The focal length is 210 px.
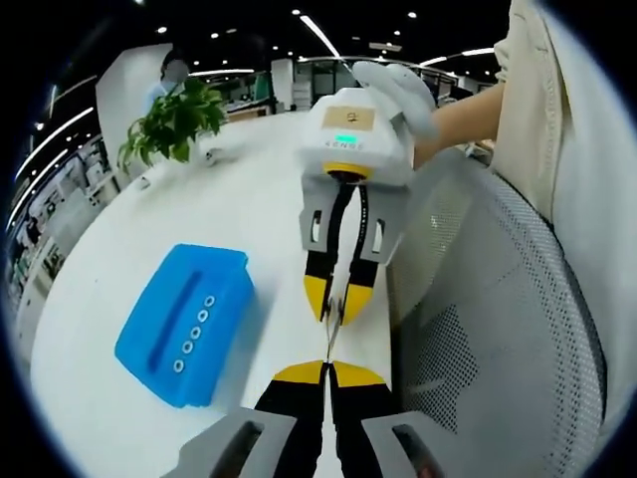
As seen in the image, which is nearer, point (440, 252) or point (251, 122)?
point (440, 252)

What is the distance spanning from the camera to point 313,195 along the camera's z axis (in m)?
0.160

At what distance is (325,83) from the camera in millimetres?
4231

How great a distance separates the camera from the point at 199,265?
237 mm

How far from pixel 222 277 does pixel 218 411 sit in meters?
0.160

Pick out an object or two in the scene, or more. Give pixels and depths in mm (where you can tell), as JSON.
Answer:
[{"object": "tweezers", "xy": [332, 342], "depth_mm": 193}, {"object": "mesh office chair", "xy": [478, 329]}]

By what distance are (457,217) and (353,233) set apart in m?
0.148

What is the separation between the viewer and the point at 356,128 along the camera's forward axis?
0.084 metres

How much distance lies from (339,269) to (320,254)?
0.091 metres

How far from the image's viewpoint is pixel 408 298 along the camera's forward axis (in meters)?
0.260

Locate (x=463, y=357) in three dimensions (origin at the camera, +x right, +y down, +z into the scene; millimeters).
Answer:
(137, 99, 166)

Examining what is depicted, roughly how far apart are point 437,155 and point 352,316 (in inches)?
9.57

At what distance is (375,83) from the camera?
7.6 cm

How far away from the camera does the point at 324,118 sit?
8.6cm

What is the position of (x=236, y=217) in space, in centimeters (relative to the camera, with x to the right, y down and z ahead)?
(-16.7, -7.6, 34.5)

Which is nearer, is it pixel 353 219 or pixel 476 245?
pixel 476 245

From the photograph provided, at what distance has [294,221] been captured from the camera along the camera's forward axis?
1.074 feet
